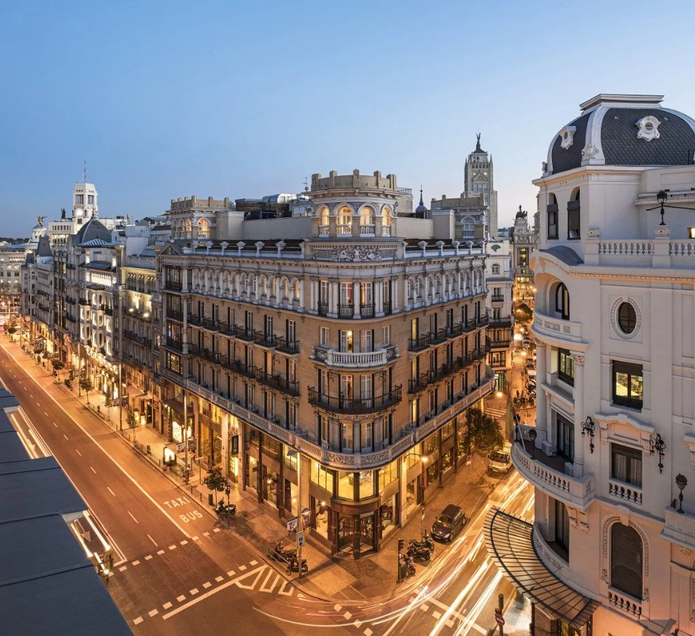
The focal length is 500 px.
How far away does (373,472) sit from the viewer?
39156 millimetres

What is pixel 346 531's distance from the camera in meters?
39.9

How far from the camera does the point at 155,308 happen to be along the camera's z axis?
63.4 metres

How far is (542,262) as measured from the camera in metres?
27.3

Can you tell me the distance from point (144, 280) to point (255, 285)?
2931cm

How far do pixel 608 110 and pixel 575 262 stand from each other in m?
7.96

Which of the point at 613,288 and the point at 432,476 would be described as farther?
the point at 432,476

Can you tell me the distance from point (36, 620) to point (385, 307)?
32.7 metres

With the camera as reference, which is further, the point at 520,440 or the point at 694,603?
the point at 520,440

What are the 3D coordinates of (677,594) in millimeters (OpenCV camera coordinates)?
(13340, 11179, 20078)

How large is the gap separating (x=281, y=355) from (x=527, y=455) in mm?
24236

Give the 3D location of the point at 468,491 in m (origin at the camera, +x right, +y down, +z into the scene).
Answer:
(11.98, 17.14, 49.22)

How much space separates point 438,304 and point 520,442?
20.9 metres

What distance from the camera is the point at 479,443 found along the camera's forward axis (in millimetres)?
50094

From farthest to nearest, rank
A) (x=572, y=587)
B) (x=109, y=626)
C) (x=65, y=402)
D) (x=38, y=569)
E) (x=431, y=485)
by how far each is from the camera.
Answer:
(x=65, y=402)
(x=431, y=485)
(x=572, y=587)
(x=38, y=569)
(x=109, y=626)

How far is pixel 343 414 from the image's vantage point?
37.6 m

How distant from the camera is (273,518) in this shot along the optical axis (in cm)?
4444

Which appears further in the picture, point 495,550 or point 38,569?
point 495,550

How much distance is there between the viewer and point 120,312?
2916 inches

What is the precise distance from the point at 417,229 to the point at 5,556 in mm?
49592

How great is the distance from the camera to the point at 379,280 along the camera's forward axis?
38812 mm

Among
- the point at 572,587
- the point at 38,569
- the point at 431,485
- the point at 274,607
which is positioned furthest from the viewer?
the point at 431,485

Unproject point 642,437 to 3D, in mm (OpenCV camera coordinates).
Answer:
(12614, 5121, 21219)
